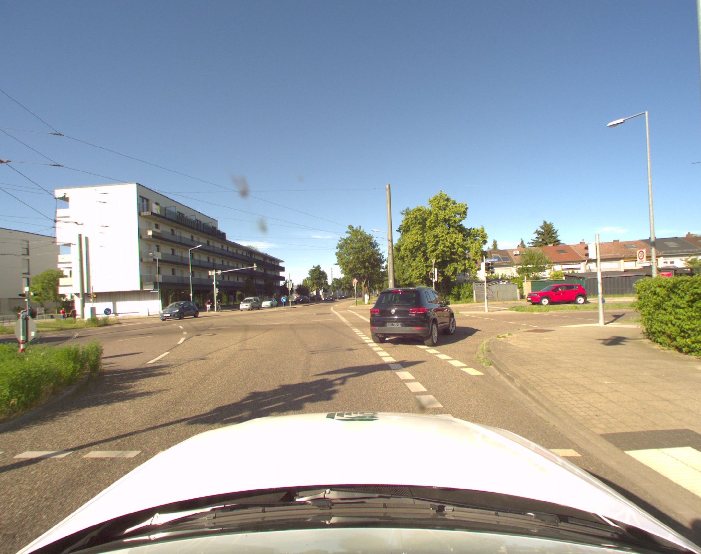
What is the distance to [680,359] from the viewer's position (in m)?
5.42

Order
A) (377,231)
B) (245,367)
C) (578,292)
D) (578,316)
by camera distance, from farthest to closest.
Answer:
(377,231), (578,292), (578,316), (245,367)

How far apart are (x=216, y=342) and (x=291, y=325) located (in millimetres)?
5194

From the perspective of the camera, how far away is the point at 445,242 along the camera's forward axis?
30266 mm

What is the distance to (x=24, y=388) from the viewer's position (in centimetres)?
401

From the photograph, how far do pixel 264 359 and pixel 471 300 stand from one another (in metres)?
26.2

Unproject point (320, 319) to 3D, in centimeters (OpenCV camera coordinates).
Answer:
(-177, 247, 1828)

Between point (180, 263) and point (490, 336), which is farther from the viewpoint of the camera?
point (180, 263)

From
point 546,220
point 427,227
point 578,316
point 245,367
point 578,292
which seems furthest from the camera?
point 546,220

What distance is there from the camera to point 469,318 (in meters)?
16.0

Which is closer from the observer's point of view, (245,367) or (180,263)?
(245,367)

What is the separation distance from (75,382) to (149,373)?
3.93 feet

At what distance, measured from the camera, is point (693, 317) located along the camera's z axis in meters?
5.61

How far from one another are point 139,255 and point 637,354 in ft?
151

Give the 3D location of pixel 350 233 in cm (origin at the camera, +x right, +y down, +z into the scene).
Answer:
(2, -704, 5217)

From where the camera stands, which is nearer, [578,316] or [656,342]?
[656,342]

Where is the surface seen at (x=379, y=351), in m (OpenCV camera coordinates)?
(0.74, 1.89, 7.99)

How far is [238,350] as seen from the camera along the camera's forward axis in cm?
864

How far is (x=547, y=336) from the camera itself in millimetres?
8727

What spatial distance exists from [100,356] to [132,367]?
0.72m

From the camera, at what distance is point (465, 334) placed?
10764 millimetres

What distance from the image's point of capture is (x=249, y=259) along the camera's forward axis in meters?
69.7

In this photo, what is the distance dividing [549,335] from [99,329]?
23.4 m
